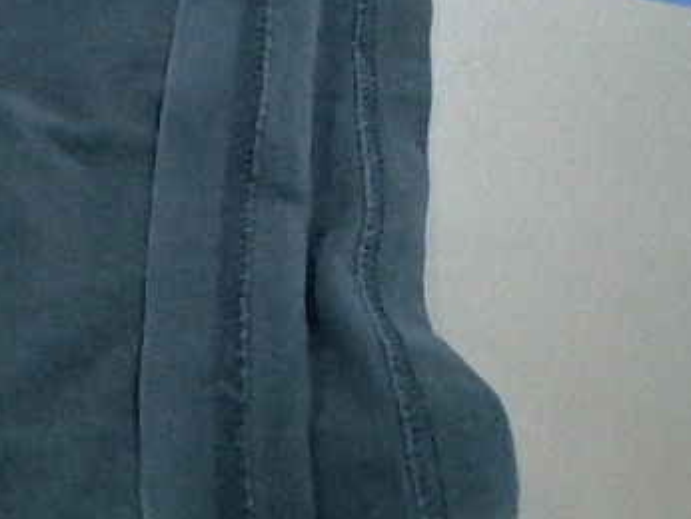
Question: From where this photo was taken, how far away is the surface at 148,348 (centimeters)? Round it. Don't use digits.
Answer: Nineteen centimetres.

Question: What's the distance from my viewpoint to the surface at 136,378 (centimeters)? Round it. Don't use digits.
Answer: Nineteen centimetres.

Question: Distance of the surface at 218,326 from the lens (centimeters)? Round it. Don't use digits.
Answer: Twenty centimetres.

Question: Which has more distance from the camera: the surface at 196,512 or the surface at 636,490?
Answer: The surface at 636,490.

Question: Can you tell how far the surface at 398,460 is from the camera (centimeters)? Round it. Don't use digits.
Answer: Nineteen centimetres.

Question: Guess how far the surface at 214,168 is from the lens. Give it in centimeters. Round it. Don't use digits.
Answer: Twenty-one centimetres.

